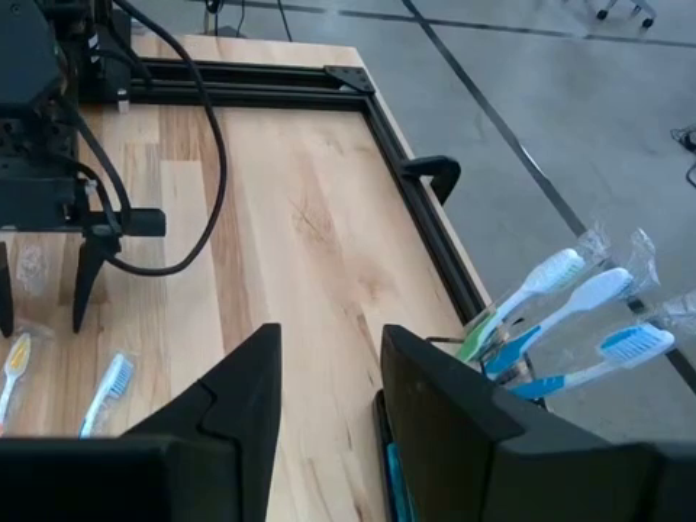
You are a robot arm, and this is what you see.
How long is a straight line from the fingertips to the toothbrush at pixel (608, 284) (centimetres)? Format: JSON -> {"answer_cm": 20.7}
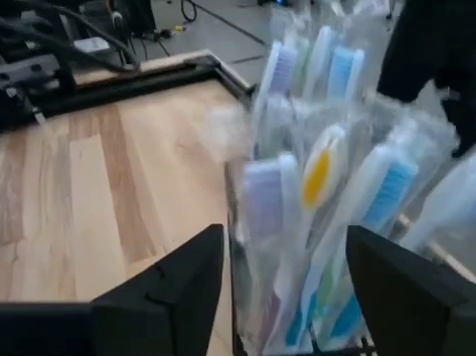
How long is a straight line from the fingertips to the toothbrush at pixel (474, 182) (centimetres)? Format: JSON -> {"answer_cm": 6.4}
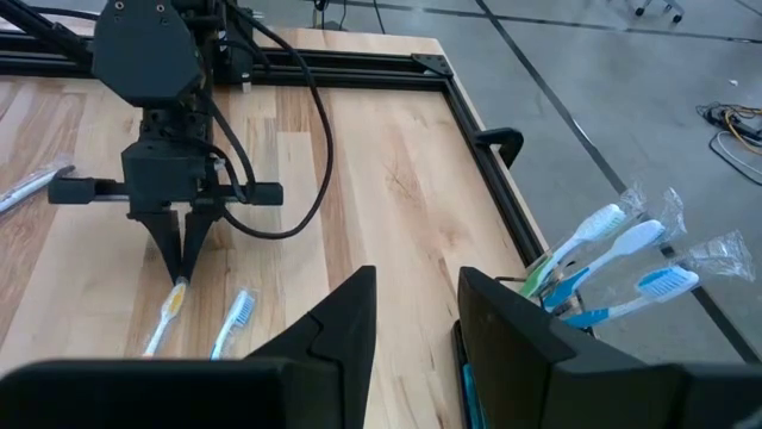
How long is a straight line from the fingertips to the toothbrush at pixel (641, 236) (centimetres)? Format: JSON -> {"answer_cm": 20.7}
